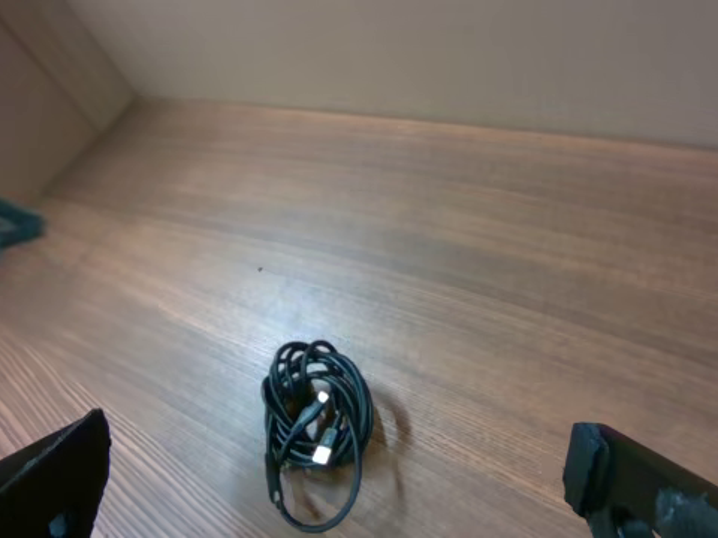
Seen from the camera, pixel (403, 426) lies at a depth of 426 mm.
Given the beige wall seen at (471, 60) and pixel (430, 360), the farther one from the lens is the beige wall seen at (471, 60).
The depth of pixel (277, 189) is 668 mm.
The scene depth at pixel (211, 24) is 709 mm.
The segment joining pixel (211, 24) and the beige wall seen at (471, 60) has a length of 403 mm.
Of pixel (691, 229) and pixel (304, 169), the one in front from the camera's view is pixel (691, 229).
The range from the camera to pixel (151, 510) is 453 mm.
